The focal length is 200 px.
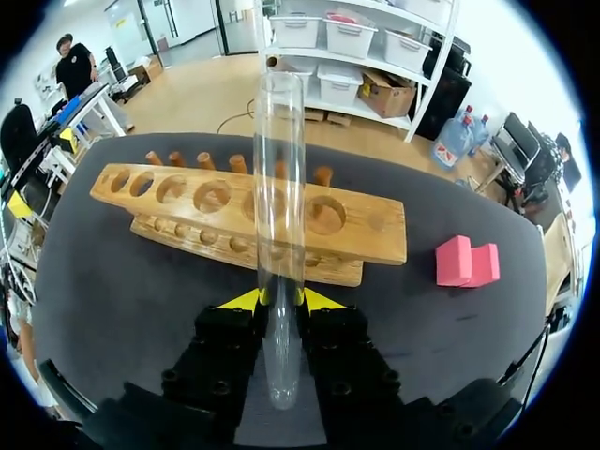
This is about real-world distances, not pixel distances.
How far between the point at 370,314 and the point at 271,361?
101 millimetres

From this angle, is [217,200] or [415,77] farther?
[415,77]

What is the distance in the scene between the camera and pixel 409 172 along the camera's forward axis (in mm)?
215

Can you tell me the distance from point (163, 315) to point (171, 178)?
0.131 meters

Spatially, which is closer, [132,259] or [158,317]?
[158,317]

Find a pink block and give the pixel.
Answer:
(467,262)

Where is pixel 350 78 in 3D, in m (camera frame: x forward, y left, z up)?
(1.027, -0.414, 0.928)

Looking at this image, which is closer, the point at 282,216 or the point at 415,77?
the point at 282,216

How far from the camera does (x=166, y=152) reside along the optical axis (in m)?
0.236

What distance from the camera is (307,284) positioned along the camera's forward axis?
0.526ft

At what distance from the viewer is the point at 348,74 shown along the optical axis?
3.432ft

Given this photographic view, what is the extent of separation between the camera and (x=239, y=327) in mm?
66

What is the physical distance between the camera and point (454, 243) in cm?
13.8

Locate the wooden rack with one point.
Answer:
(254, 211)

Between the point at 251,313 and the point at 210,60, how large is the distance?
3663 millimetres

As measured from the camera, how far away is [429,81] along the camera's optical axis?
779 mm

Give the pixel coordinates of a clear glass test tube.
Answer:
[281,187]

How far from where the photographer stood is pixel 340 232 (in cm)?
9.0

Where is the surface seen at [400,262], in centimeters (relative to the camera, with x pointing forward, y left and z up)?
(8.4, -5.6, -2.2)

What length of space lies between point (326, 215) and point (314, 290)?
0.283 ft
